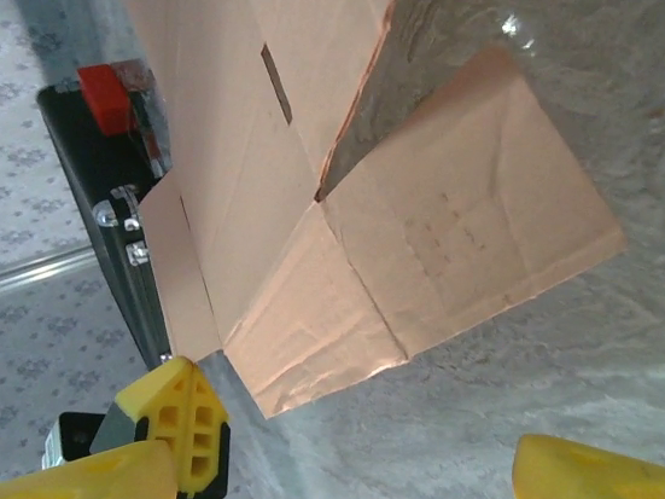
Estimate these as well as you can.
**Judging by the image, how wide do you think the red block at column 105, row 96 is? Use cm. Round it. Reply in plain English.**
I'd say 3 centimetres.

**Length of the red block at column 105, row 96? Use cm. Round it. Reply in plain English.**
around 6 centimetres

**Tell me how far into the scene the black case at column 100, row 164 sits, measured from the camera. Use cm. Round it. Reply in plain English.**
About 40 centimetres from the camera.

**How far does the black case at column 100, row 164 sit from the red block at column 105, row 96? Use cm. Round it. Reply in plain English.**
Around 6 centimetres, point to point.

